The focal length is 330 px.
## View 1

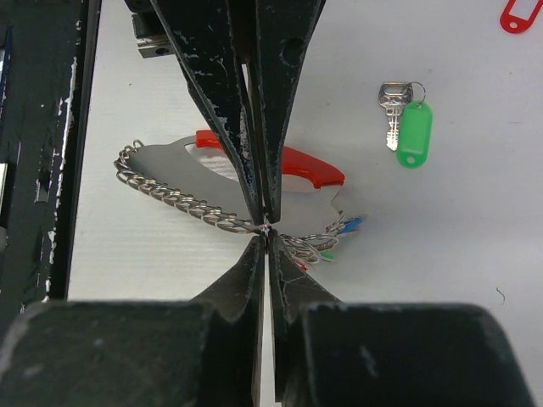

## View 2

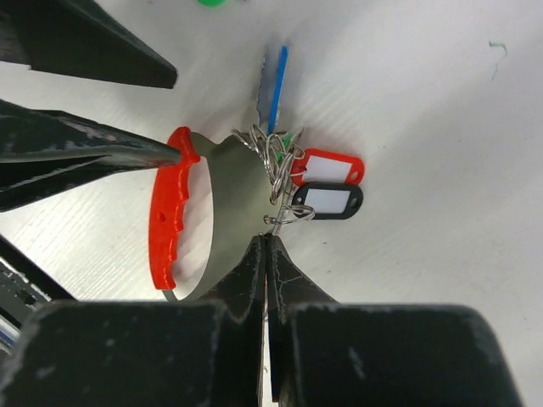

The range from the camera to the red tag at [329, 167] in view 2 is 18 centimeters.
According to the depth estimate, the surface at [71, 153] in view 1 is 26 centimeters from the camera.
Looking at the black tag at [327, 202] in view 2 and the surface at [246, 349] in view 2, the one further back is the black tag at [327, 202] in view 2.
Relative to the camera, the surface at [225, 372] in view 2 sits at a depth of 4 centimeters.
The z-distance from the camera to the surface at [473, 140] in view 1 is 24 centimeters.
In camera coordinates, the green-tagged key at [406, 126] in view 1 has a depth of 24 centimeters.
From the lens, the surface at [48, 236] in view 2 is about 23 centimeters away.
